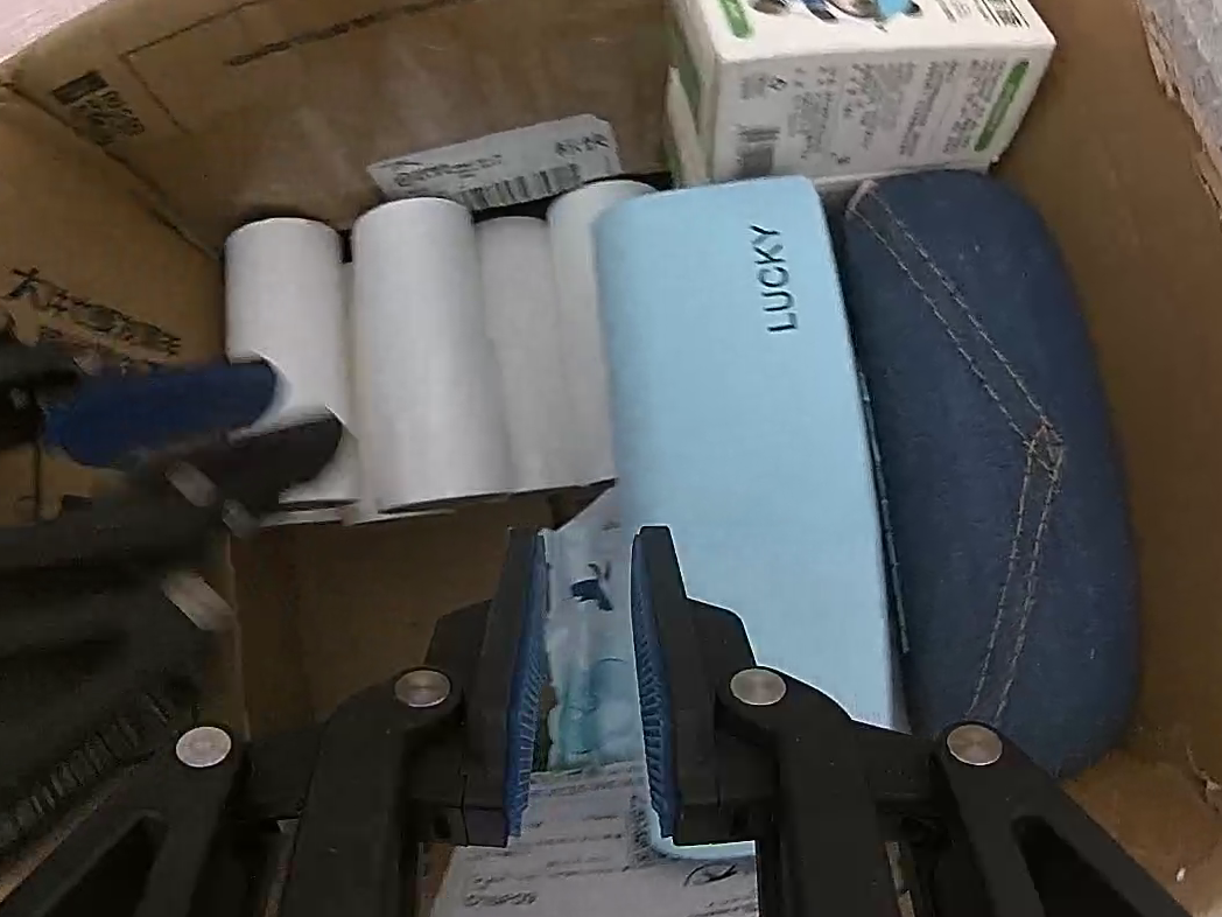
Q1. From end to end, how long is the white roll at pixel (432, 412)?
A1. 9.9 centimeters

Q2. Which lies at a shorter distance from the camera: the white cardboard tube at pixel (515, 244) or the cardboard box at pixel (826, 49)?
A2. the cardboard box

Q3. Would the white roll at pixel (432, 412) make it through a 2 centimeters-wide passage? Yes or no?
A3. no

